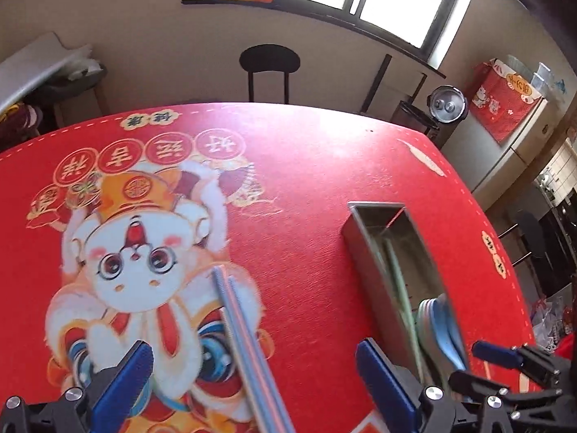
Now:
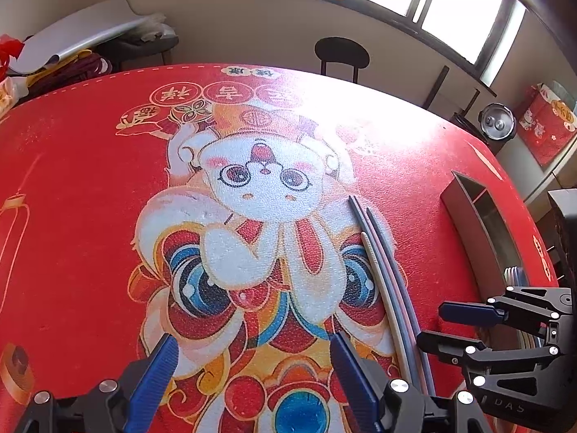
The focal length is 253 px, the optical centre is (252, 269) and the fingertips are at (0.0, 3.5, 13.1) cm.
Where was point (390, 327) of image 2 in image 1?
[246, 397]
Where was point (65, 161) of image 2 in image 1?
out of view
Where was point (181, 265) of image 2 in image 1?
[76, 357]
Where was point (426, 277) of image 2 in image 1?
[299, 339]
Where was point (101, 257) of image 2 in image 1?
[28, 351]
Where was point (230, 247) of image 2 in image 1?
[105, 340]
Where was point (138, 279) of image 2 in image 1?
[52, 369]
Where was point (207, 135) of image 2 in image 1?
[92, 221]
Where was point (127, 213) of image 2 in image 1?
[38, 313]
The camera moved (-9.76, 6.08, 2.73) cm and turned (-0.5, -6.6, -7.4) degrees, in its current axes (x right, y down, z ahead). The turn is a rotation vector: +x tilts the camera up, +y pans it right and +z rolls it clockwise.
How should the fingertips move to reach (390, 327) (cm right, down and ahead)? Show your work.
Match in image 1: (246, 397)
Lens distortion: too large to triangulate
Depth by eye ≈ 16.4 cm
Right of the camera ≈ 10.2 cm
Down from the camera ≈ 4.3 cm
Offset = (right, down, depth) - fingertips = (10.2, 4.3, 16.4) - (0.0, 3.5, 13.1) = (10.2, 0.8, 3.3) cm
If I closed now, would that point be between the fingertips? no
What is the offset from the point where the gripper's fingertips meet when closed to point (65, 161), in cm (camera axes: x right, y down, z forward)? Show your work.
Match in image 1: out of view, so can't triangulate
Depth by eye ≈ 20.1 cm
Right of the camera ≈ -20.4 cm
Down from the camera ≈ -11.8 cm
Offset = (right, down, depth) - fingertips = (-20.4, -11.8, 20.1) - (0.0, 3.5, 13.1) = (-20.4, -15.3, 7.0) cm
If I closed now, would that point be between the fingertips? no
